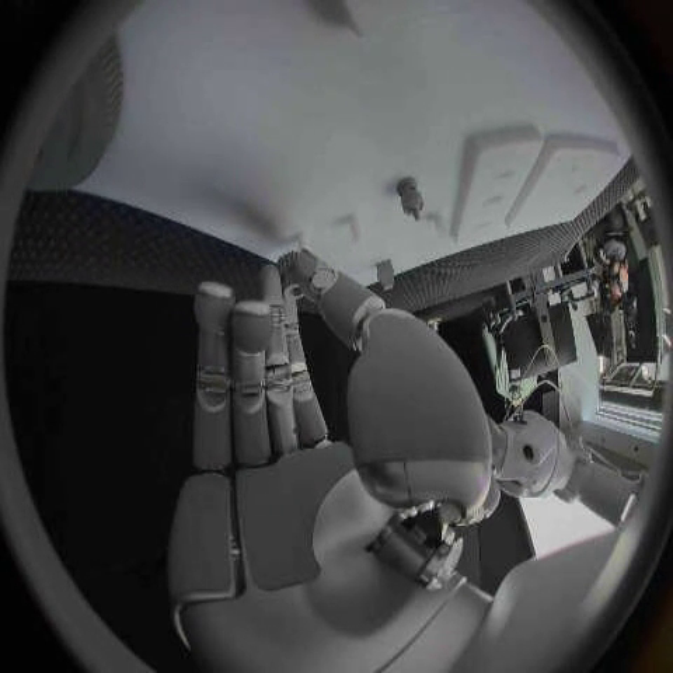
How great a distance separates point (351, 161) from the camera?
0.08m

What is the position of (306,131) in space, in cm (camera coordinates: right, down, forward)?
(-1.1, -7.1, 6.3)

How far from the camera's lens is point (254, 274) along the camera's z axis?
17.8 centimetres

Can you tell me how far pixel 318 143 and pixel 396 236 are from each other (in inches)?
4.28

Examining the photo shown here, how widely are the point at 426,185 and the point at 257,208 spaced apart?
110 millimetres

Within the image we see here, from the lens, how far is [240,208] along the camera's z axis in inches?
3.71

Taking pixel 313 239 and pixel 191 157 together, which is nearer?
pixel 191 157

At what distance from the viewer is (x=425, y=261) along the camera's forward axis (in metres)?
0.22

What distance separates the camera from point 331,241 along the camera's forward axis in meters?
0.15

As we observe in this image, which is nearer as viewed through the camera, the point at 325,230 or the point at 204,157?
the point at 204,157

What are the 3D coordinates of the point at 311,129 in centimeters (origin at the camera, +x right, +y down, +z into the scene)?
(-0.8, -7.2, 6.3)

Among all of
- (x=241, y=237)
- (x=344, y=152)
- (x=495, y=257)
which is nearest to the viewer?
(x=344, y=152)

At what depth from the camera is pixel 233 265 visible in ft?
0.50

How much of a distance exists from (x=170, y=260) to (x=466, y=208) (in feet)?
0.77

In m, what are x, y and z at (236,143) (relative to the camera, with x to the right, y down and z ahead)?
(-0.041, -0.067, 0.059)

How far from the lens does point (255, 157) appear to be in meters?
0.07

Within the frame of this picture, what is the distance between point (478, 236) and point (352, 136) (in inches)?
7.47

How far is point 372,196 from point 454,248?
0.513 feet

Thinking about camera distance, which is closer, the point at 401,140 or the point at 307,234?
the point at 401,140

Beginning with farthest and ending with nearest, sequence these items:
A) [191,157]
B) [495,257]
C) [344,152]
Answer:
[495,257] → [344,152] → [191,157]

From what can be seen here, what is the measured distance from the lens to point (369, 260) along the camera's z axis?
19.4 cm

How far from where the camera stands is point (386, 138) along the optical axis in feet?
0.23

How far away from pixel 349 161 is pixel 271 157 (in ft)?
0.13
